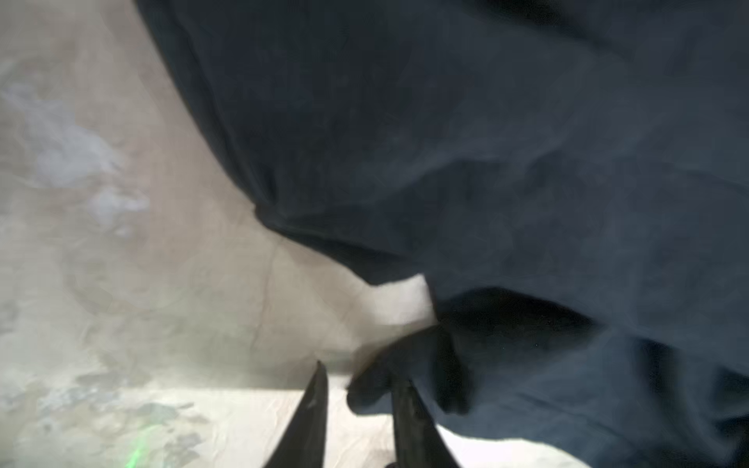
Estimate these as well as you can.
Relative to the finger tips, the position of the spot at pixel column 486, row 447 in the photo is lower.
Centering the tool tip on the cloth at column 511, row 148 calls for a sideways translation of 36 millimeters to the right.
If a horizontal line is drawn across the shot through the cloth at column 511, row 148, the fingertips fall below it.
